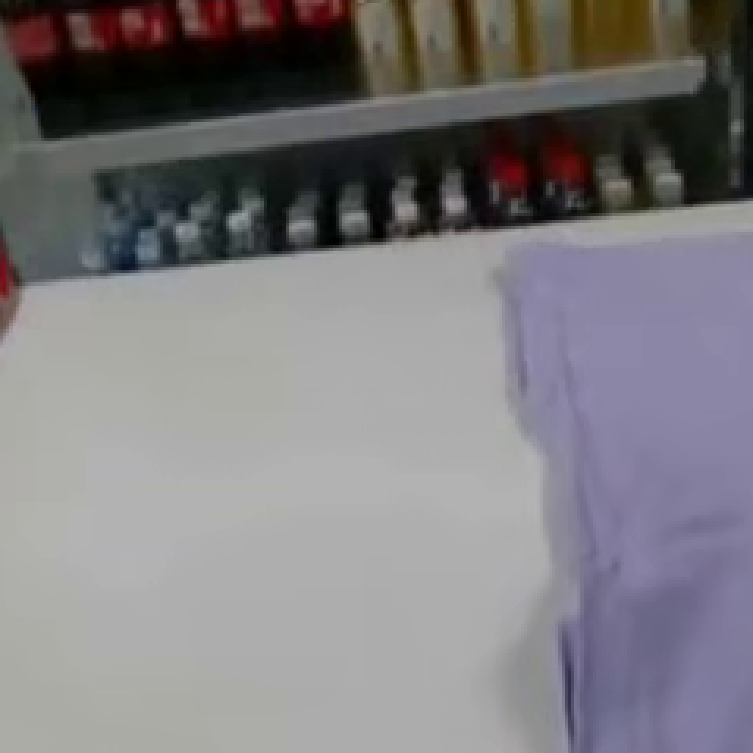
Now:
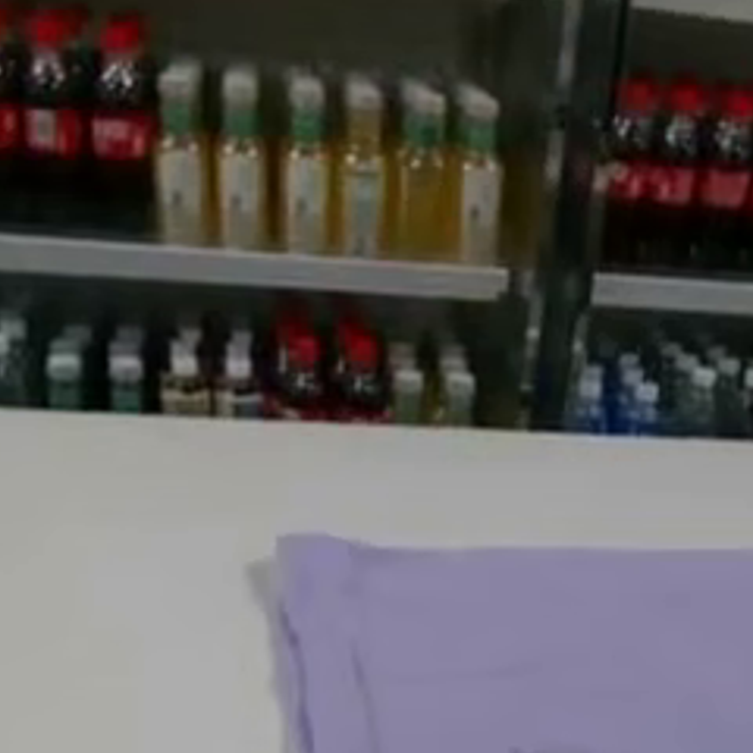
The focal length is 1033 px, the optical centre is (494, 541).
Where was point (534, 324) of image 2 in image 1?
[737, 114]
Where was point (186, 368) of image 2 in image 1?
[408, 214]
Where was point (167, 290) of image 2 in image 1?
[380, 142]
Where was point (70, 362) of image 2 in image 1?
[306, 226]
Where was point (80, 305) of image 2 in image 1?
[308, 173]
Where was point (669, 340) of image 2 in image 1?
out of view
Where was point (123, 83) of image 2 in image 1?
out of view
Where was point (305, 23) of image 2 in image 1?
out of view
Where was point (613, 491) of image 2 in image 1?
out of view
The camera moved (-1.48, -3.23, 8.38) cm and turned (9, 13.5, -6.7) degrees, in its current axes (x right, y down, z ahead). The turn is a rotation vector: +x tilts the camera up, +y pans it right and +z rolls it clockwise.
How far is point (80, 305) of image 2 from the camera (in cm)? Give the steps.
Match in image 1: (308, 173)
Lens distortion: small
Without the rotation = (308, 173) rotated by (-9, -13.5, 6.7) degrees = (93, 296)
Shift in x = 93 - 80 = 13 px
Pixels from centre = 93 - 494 = -401 px
Depth = (focal length * move right - pixels from centre * move ahead) / shift = (1033 * (-1.48) - (-401) * 8.38) / 13 = (-1528.84 - (-3360.38)) / 13 = 1831.54 / 13 = 140.9 cm
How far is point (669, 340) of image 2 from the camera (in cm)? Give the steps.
Match in image 1: out of view, so can't triangulate
Depth ~ 161.2 cm
